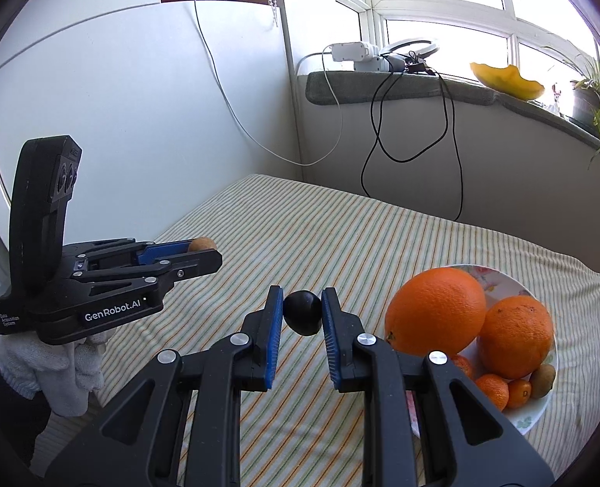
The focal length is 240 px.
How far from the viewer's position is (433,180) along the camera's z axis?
17.50 inches

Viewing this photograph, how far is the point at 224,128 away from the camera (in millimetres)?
398

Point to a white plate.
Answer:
(529, 415)

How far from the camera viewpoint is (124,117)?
0.779 feet

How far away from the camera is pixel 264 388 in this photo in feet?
0.223

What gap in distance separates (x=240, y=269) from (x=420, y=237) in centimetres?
22.7

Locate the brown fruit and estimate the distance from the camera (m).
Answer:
[202, 244], 0.175 m

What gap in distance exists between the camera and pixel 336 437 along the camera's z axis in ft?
0.420

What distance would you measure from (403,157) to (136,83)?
0.514 metres

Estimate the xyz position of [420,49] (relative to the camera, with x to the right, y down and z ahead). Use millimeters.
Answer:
(388, -614, 493)

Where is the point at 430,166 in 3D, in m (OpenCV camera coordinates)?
(0.277, -0.159, 0.430)

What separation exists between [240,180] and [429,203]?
418 mm

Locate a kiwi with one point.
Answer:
(543, 380)

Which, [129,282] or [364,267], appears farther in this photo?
[364,267]

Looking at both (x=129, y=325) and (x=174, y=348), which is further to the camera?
(x=129, y=325)

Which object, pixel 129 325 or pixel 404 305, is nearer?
pixel 404 305

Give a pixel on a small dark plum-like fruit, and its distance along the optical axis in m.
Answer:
[302,312], 0.116 m

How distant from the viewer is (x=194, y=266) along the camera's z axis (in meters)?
0.151

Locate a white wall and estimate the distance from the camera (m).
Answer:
[143,125], 0.269 m

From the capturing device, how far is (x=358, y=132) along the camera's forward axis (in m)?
0.472

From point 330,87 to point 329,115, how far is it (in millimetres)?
67

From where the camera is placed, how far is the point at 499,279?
0.573ft
